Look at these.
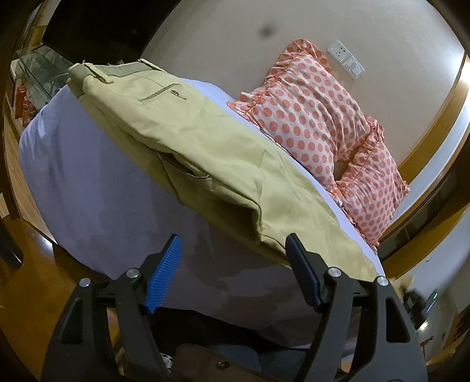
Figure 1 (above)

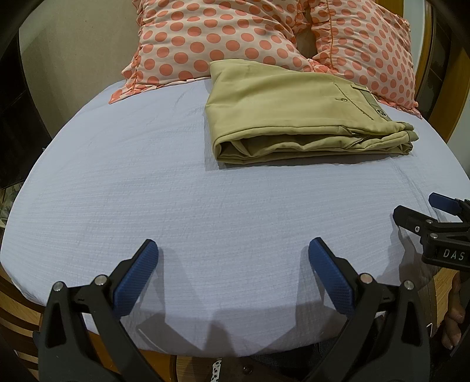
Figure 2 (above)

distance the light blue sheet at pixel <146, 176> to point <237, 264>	11.8 centimetres
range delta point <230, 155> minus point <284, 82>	-7.5 centimetres
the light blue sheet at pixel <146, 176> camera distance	16.3 centimetres
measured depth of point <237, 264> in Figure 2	11.5 centimetres
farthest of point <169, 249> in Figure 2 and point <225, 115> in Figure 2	point <225, 115> in Figure 2
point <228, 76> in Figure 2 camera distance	24.5 centimetres
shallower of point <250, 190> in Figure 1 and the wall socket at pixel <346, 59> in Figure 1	point <250, 190> in Figure 1
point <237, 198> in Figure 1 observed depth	13.1 centimetres
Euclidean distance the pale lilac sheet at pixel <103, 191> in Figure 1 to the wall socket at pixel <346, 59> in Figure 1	93.1 centimetres
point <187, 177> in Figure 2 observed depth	16.1 centimetres
